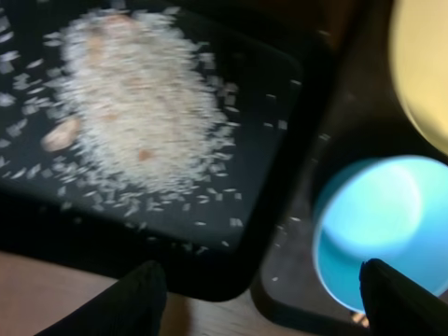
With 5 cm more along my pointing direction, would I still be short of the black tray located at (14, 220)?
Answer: Yes
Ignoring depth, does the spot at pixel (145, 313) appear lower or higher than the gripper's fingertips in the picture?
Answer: The spot at pixel (145, 313) is lower in the picture.
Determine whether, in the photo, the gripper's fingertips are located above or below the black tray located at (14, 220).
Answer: In the photo, the gripper's fingertips are below the black tray located at (14, 220).
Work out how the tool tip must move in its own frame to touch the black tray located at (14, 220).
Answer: Using the gripper's own axes, the move from the fingertips to the black tray located at (14, 220) is 16.9 cm left, 5.1 cm down and 9.8 cm forward.
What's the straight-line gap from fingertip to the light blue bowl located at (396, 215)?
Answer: The fingertips are 19.3 cm from the light blue bowl located at (396, 215).
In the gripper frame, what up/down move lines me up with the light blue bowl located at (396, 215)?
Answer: The gripper's vertical error to the light blue bowl located at (396, 215), expressed in its own frame, is 7.3 cm down.
